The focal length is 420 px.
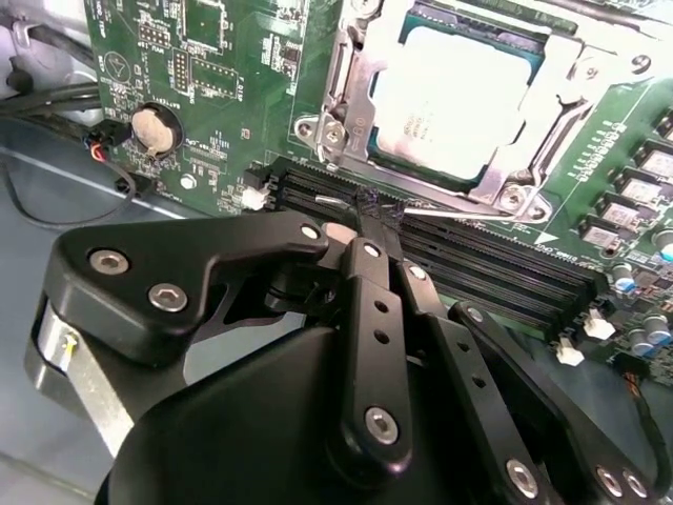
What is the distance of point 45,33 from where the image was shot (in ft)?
0.621

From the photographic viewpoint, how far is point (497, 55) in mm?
121

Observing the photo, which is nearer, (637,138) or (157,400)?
(157,400)

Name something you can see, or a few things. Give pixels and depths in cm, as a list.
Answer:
- coin battery (155, 130): 17.9 cm
- thin silver locking lever (431, 213): 16.5 cm
- grey cpu cover (352, 78): 14.0 cm

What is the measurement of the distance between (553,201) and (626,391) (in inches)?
3.99

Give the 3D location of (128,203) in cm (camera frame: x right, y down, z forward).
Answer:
(-9.9, -2.2, 19.9)

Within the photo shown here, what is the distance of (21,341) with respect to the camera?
147 millimetres

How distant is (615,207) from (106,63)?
203 millimetres

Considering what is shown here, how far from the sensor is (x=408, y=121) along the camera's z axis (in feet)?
0.465

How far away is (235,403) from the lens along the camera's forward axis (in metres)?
0.063

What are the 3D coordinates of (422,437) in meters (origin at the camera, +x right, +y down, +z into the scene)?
(0.015, 0.033, 0.073)

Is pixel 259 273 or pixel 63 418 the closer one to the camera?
pixel 259 273

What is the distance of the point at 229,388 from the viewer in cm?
6.5

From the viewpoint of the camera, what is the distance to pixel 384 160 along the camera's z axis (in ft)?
0.517

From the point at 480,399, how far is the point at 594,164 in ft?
0.340

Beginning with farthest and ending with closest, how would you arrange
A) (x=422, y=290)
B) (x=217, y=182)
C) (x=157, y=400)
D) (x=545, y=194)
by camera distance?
(x=217, y=182), (x=545, y=194), (x=422, y=290), (x=157, y=400)

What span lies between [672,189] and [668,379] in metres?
0.103

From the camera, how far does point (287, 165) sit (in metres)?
0.172
